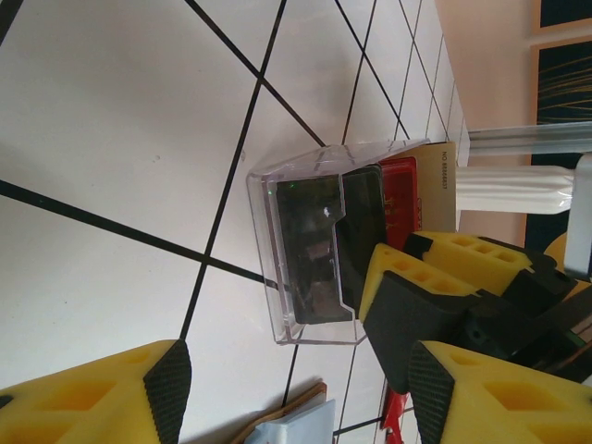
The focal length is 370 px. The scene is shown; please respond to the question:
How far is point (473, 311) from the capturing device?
13.4cm

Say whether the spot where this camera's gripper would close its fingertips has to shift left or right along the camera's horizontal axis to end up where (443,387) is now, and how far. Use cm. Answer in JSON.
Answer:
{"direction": "right", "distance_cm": 2.9}

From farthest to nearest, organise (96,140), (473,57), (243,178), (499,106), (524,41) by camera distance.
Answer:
(499,106) > (473,57) > (524,41) > (243,178) > (96,140)

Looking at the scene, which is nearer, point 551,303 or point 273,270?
point 551,303

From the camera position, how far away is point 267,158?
0.204 metres

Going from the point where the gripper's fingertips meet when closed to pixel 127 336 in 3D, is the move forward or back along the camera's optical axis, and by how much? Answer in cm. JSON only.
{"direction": "forward", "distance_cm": 4.7}

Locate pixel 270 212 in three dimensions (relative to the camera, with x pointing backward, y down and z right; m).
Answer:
(-0.196, -0.006, -0.013)

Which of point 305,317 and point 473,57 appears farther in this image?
point 473,57

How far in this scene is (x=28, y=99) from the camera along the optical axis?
108 millimetres

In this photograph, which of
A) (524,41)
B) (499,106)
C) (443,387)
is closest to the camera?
(443,387)

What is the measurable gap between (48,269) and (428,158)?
0.699ft

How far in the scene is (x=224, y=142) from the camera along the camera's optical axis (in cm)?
17.6

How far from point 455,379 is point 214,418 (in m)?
0.150

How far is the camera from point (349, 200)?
186 millimetres

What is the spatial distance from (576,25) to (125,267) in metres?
0.636

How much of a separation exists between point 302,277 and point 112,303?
0.328ft

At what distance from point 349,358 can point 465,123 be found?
0.552 meters

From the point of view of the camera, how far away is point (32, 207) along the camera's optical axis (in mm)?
111

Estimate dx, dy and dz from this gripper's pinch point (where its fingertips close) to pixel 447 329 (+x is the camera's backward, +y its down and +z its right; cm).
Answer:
(-4.3, 0.6, 5.6)

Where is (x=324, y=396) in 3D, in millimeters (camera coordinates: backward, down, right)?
(-268, 127, 22)

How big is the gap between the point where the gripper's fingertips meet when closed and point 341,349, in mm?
220

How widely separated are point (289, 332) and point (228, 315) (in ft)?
0.174

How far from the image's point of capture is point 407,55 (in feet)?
1.270

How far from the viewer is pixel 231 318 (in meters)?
0.188

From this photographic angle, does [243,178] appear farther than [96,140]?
Yes

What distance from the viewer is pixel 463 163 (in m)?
0.700

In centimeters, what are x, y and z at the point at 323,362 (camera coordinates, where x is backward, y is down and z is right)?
(-27.5, 10.4, 2.2)
